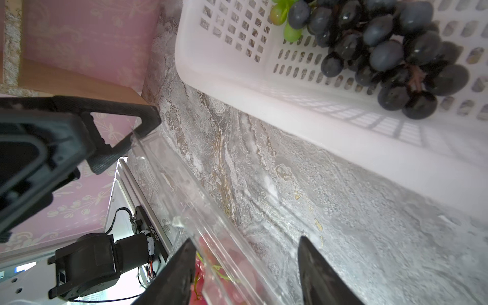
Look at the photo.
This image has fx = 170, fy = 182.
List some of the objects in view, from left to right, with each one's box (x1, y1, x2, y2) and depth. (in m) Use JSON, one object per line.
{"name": "green grape", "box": [269, 0, 290, 25], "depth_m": 0.182}
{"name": "black grape bunch", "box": [270, 0, 469, 119], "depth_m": 0.111}
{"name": "green grape", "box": [284, 23, 302, 42], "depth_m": 0.174}

